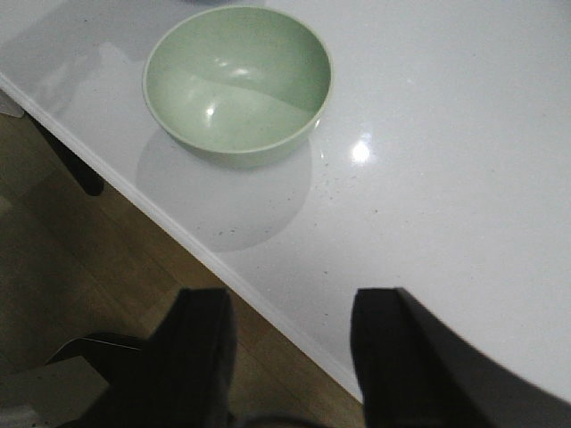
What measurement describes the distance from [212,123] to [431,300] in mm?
212

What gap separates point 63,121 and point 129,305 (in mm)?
804

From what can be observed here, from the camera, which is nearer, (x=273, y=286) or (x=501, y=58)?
(x=273, y=286)

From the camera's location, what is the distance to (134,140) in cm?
36.0

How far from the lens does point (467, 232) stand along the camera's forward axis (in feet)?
1.069

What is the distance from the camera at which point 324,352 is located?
28.8 centimetres

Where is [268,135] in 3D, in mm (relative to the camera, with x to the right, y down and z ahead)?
(-12, -54, 352)

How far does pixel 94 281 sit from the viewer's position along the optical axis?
3.637 feet

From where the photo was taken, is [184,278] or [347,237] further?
[184,278]

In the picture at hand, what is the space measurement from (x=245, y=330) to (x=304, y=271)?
0.769 m

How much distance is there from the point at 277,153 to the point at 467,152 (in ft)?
0.538

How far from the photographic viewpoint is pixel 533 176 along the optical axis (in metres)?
0.347

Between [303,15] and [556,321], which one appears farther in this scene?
[303,15]

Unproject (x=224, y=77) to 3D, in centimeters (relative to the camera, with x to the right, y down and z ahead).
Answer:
(-4.9, -10.6, 36.8)

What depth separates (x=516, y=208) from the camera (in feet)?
1.098

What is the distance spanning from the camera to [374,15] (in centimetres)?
42.5

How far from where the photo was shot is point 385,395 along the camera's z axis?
7.8 cm
